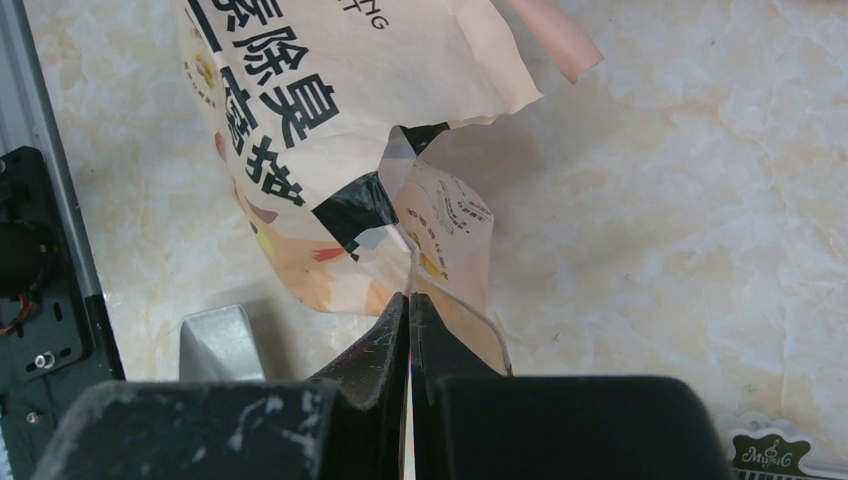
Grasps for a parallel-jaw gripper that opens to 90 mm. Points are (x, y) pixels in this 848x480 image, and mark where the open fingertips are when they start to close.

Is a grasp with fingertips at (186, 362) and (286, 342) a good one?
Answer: Yes

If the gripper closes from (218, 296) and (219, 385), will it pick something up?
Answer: Yes

